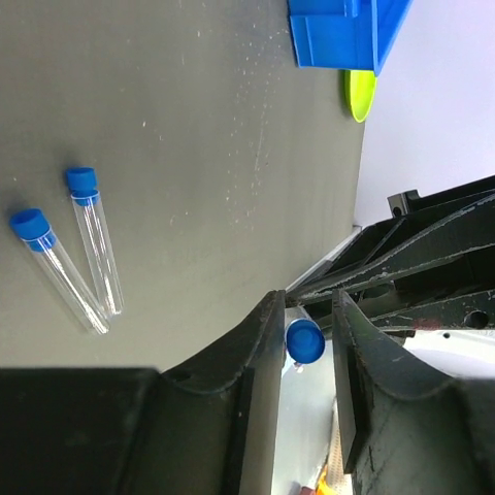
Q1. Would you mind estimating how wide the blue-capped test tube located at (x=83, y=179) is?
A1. Best guess: 1.4 cm.

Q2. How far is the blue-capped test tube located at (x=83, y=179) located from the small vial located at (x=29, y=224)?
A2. approx 3.3 cm

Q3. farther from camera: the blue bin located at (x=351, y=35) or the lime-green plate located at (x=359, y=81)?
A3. the lime-green plate

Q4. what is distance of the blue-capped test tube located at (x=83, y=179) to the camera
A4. It's roughly 19.2 cm from the lens.

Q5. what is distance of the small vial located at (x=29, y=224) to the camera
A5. Maybe 17.1 cm.

